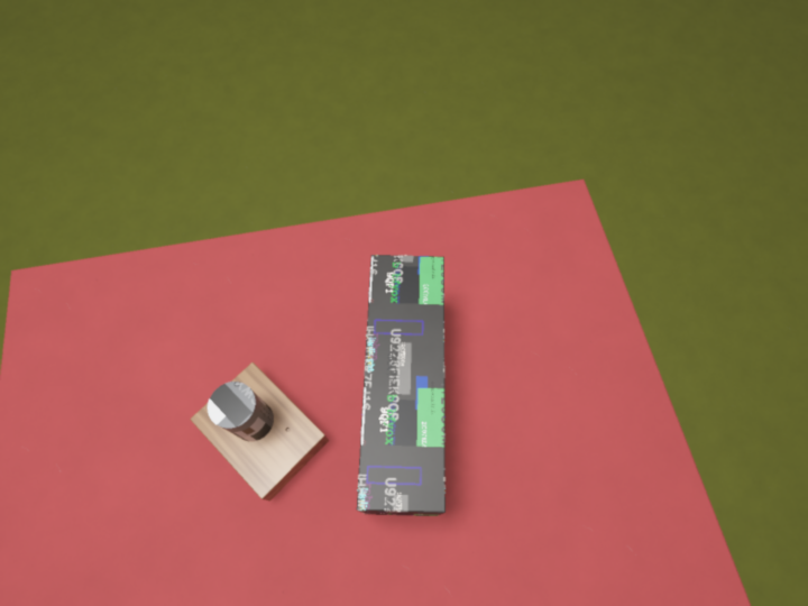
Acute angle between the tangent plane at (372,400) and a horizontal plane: 0°
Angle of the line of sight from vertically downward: 23°
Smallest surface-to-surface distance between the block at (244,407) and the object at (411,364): 0.036 m
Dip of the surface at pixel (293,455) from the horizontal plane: 1°
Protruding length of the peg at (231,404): 0.064 m
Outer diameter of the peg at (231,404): 0.035 m
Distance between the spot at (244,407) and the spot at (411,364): 0.129 m
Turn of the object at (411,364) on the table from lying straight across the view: 89°
